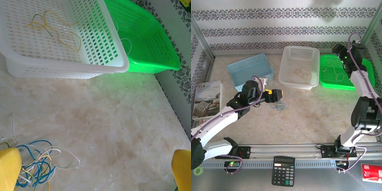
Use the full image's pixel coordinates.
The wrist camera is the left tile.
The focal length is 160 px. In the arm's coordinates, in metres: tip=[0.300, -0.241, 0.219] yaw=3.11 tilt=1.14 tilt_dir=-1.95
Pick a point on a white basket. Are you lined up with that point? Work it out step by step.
White basket: at (61, 68)
Where the gripper would land if it went straight down: (11, 181)
Error right in the image ≈ 0.006 m
Error up in the image ≈ 0.145 m
Image right, in the arm's axes = (cos(yaw), sin(yaw)) = (cos(3.11), sin(3.11)) = (-1.000, 0.032)
Image up, in the arm's axes = (-sin(yaw), cos(yaw)) = (-0.032, -1.000)
Move = error right × image right + error up × image up = 0.006 × (-1.000, 0.032) + 0.145 × (-0.032, -1.000) = (-0.011, -0.145) m
New position = tip + move = (0.300, -0.241) + (-0.011, -0.145) = (0.289, -0.386) m
Distance to move = √((-0.011)² + (-0.145)²) = 0.145 m
Lined up (within 0.02 m)? 0.145 ≥ 0.02, so no
